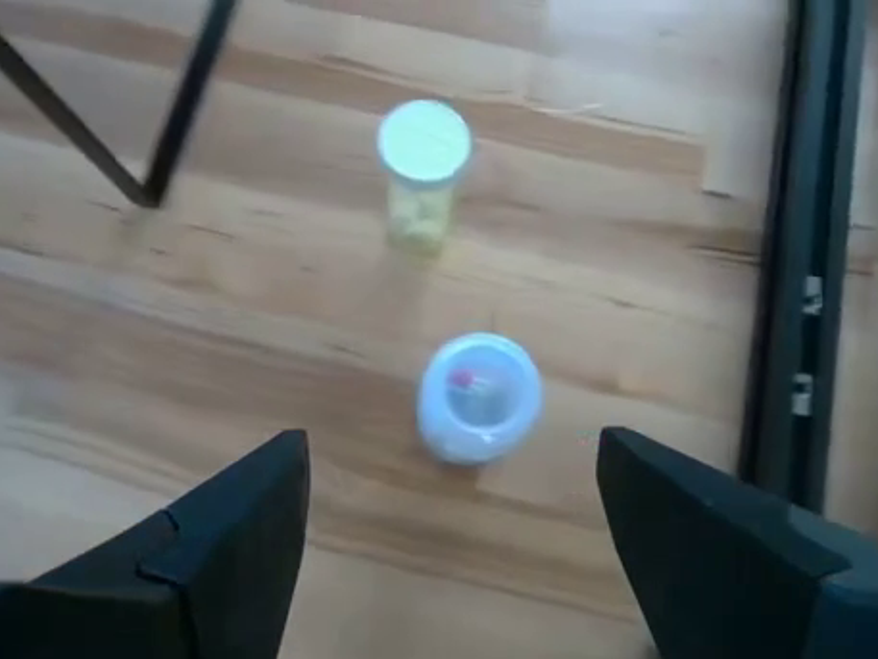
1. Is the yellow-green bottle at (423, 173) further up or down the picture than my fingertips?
In the picture, the yellow-green bottle at (423, 173) appears further up.
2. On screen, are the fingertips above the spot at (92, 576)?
Yes.
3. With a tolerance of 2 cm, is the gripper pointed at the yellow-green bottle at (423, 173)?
no
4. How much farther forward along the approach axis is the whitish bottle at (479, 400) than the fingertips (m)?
The along-axis distance from the fingertips to the whitish bottle at (479, 400) works out to 0.055 m.
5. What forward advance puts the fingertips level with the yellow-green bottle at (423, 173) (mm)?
Moving straight along its axis, the tool tip reaches the level of the yellow-green bottle at (423, 173) after 90 mm.
